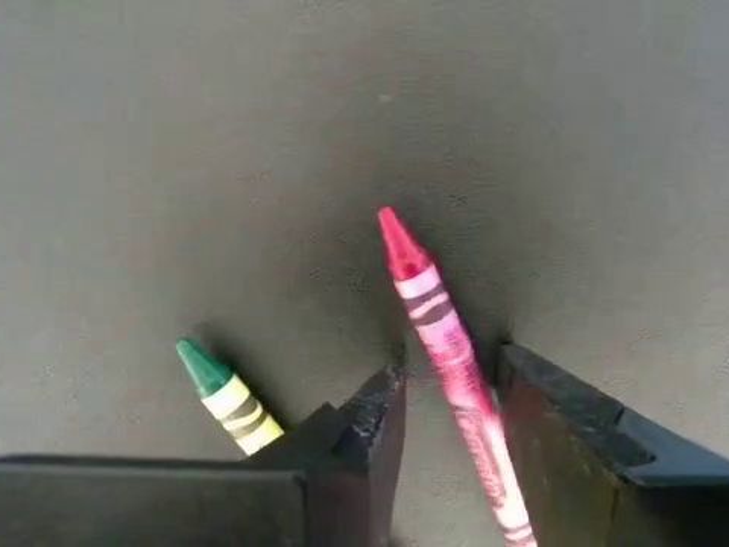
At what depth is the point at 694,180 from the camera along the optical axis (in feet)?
0.302

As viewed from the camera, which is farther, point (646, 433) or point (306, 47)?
point (306, 47)

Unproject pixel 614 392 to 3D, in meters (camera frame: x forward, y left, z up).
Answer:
(0.106, -0.056, -0.027)

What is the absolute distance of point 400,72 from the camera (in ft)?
0.292

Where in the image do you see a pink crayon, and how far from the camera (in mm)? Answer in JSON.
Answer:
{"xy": [439, 350], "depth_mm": 97}

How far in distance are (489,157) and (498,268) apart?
2.2 cm

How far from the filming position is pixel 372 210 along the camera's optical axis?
3.79 inches

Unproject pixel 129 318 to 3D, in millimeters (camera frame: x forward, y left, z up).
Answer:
(105, 48, -9)

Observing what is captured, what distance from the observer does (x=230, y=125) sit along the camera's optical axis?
93 mm

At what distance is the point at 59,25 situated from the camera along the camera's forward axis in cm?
8.9

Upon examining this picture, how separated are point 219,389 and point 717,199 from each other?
0.108 meters

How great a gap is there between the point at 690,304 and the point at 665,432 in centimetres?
5.1

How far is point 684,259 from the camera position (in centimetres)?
9.7

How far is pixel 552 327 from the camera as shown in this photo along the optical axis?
10.2cm

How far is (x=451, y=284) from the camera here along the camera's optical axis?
0.328 ft

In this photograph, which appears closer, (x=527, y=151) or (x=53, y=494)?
(x=53, y=494)

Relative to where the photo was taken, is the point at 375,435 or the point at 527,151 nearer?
the point at 375,435

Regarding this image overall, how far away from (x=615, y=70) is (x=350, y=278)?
0.064 m
